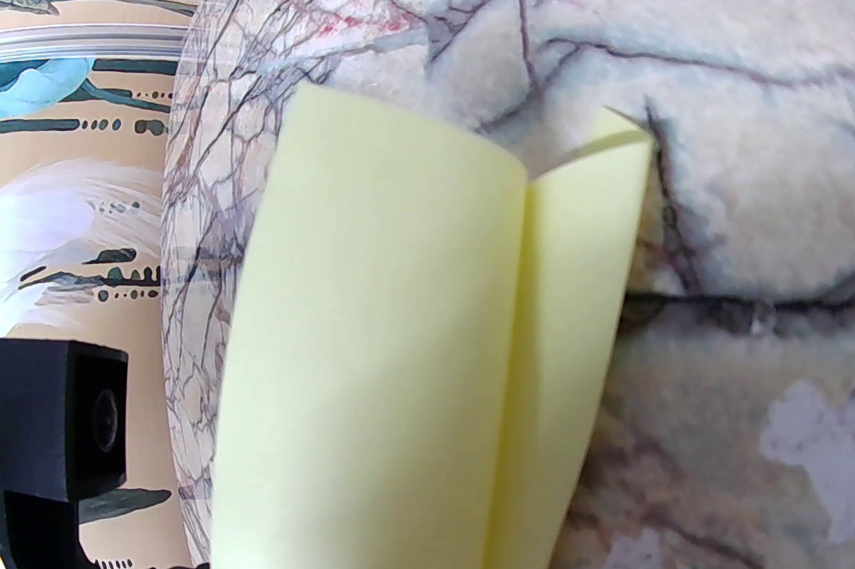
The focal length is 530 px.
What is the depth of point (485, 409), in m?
0.089
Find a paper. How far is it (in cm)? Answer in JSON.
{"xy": [364, 404], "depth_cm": 8.1}
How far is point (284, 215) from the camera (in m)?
0.077
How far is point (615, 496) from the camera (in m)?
0.085
